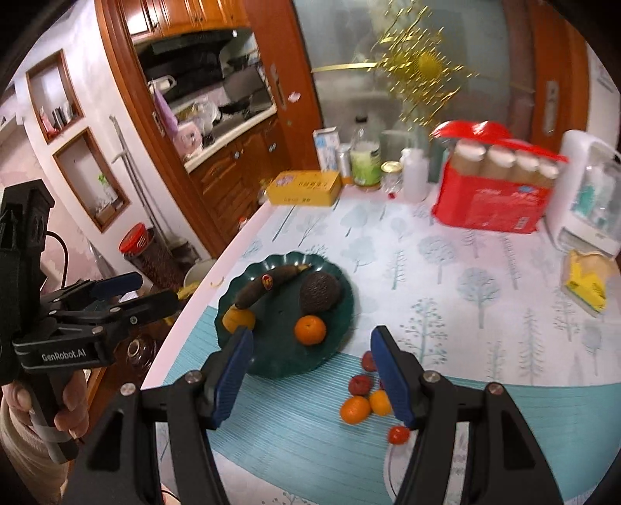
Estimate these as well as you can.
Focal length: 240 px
Need depth of the spot at (371,67) from the camera.
A. 8.9in
B. 16.5in
C. 4.8in
B. 16.5in

Determine the distance from the spot at (150,121) to the spot at (500,185).
A. 11.1in
B. 23.5in
C. 49.7in
C. 49.7in

How far does the camera sit from the spot at (500,185)?
A. 21.8in
B. 65.4in
C. 12.5in
D. 37.7in
C. 12.5in

